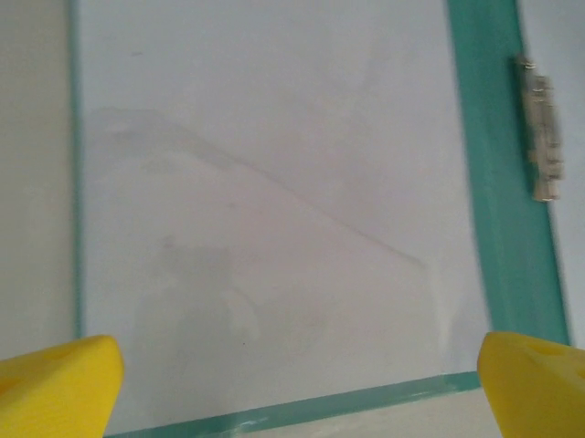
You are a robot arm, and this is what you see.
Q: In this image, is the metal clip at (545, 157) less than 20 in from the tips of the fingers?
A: yes
